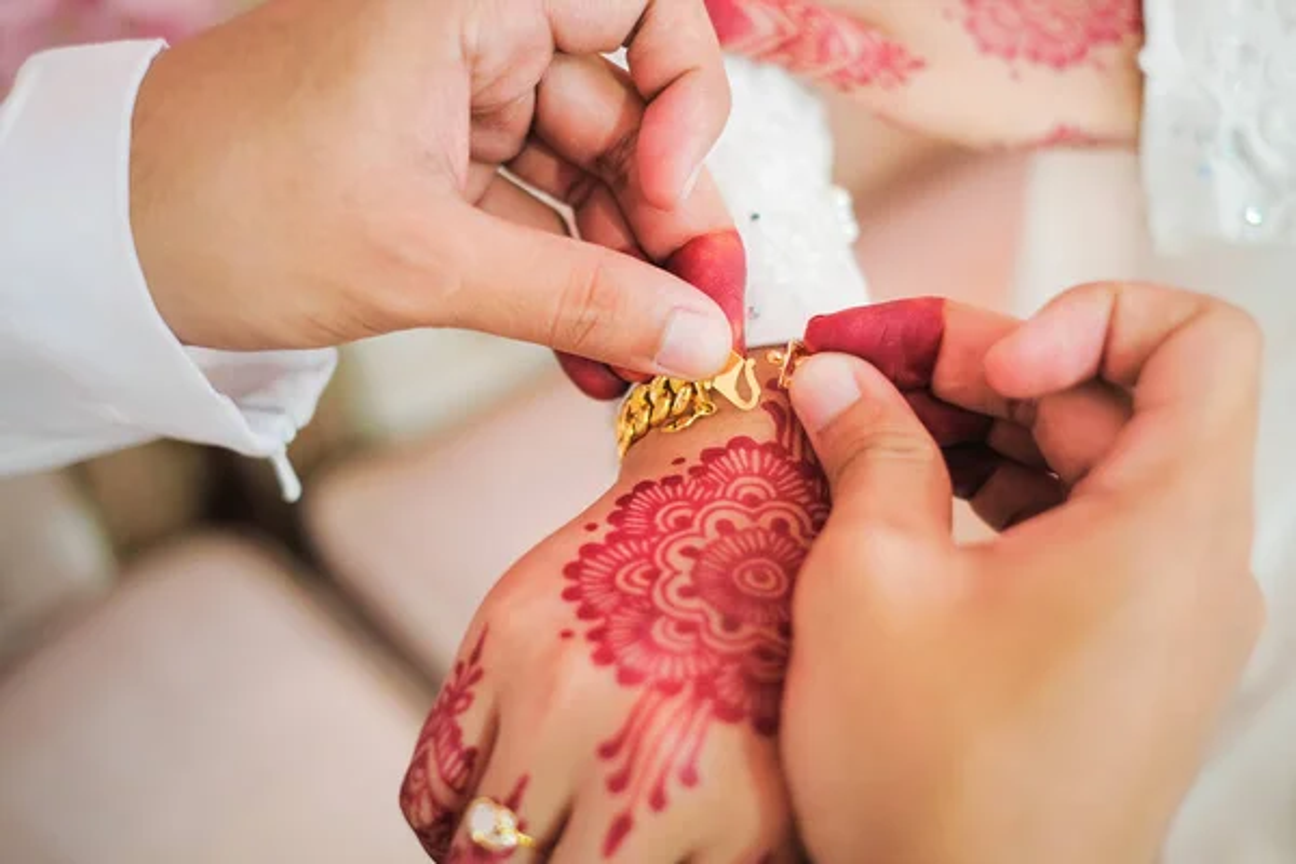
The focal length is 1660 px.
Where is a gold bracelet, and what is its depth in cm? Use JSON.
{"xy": [696, 396], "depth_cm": 39.6}
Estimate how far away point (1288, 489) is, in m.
0.49
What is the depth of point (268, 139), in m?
0.34
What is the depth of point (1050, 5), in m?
0.55
